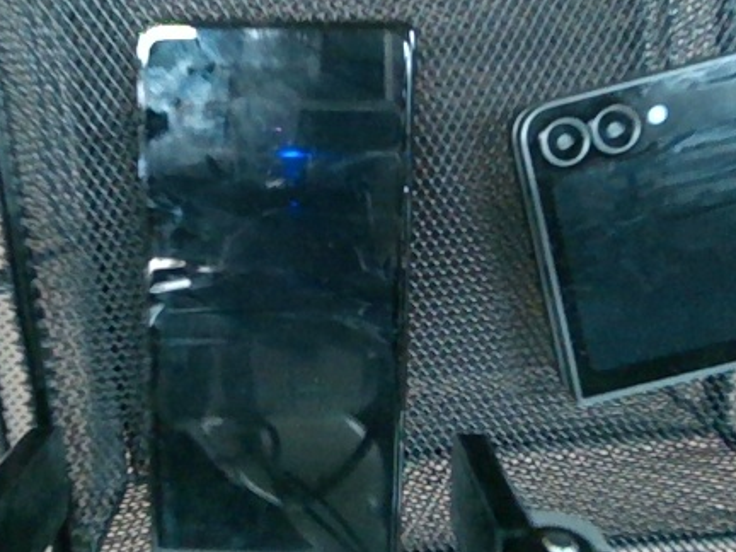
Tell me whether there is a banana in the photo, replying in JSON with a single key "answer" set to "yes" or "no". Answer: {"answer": "no"}
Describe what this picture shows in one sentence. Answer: Two dark, glossy phones lie on a grey mesh surface, with dark gripper parts showing along the bottom edge.
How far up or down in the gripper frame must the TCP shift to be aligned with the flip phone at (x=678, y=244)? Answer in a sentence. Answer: I'd say 1.9 in up.
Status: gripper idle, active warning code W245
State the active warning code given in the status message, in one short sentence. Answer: The active warning code is W245.
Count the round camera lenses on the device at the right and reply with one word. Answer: Two
